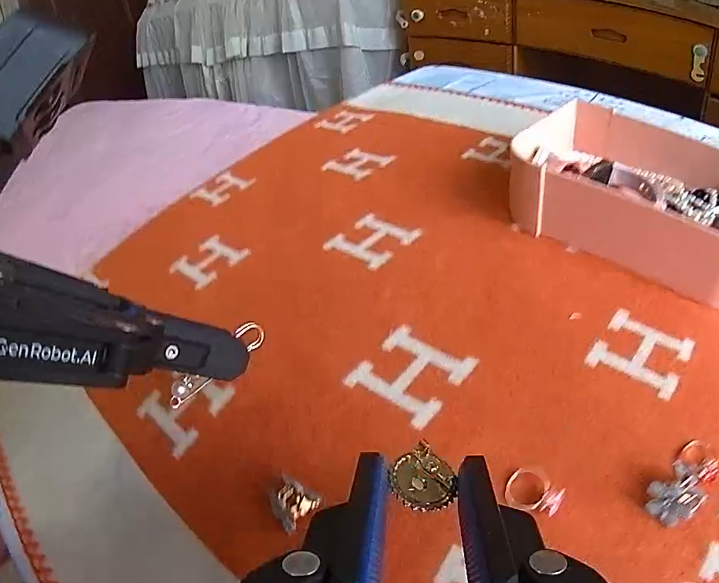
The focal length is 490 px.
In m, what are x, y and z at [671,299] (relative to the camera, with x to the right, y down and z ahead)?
(0.168, 0.000, 0.223)

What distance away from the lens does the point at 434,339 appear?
23.0cm

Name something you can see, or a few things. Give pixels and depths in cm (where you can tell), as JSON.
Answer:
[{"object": "pink jewelry box", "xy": [649, 239], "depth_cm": 22.3}, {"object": "silver clip", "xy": [291, 503], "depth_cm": 17.1}, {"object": "gold ring", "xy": [532, 489]}, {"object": "round gold brooch", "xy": [421, 483], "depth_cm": 12.1}, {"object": "wooden dresser", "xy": [619, 34], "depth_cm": 87.8}]

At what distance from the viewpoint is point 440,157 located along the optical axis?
0.38 meters

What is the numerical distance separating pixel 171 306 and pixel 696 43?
110.4 cm

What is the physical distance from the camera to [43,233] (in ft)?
2.52

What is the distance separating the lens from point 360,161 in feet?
1.28

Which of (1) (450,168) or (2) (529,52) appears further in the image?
(2) (529,52)

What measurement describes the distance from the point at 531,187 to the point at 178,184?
25.15 inches

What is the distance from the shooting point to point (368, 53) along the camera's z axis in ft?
4.39

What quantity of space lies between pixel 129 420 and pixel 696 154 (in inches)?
15.77

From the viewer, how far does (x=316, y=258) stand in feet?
0.97

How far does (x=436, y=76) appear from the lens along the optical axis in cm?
56.3

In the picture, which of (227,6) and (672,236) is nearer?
(672,236)

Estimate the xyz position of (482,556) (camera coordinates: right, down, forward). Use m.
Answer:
(0.021, 0.046, 0.074)

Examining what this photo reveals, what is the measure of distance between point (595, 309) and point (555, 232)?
6.1cm

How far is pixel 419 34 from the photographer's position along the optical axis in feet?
4.04

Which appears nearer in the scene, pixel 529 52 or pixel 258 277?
pixel 258 277
